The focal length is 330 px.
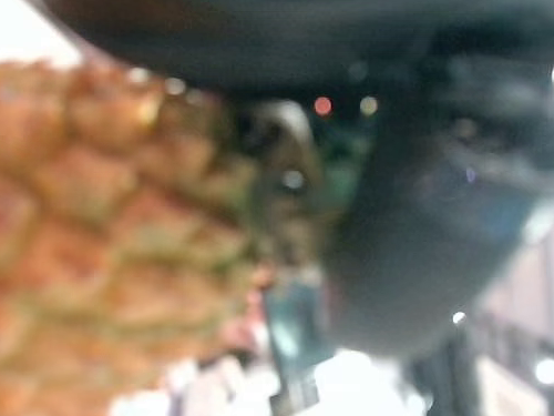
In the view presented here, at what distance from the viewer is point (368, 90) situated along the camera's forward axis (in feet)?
0.218

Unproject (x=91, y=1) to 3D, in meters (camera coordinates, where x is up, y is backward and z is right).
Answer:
(0.030, -0.053, -0.027)

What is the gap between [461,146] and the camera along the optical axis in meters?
0.044

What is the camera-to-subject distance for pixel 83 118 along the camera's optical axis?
0.080 meters

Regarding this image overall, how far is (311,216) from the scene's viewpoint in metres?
0.074

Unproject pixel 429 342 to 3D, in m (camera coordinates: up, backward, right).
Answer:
(-0.028, -0.066, 0.031)

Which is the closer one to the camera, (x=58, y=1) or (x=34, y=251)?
(x=58, y=1)

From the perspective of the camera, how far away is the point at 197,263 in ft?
0.262

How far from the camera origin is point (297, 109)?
0.073 metres

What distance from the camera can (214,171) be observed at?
7.6 centimetres

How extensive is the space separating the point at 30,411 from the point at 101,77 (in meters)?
0.079

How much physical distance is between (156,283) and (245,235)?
0.023 meters

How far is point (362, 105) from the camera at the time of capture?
7.2cm

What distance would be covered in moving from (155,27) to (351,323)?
6.4cm

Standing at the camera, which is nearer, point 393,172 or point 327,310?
point 393,172

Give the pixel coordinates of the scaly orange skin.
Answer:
(75,256)

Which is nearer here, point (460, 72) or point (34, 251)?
point (460, 72)
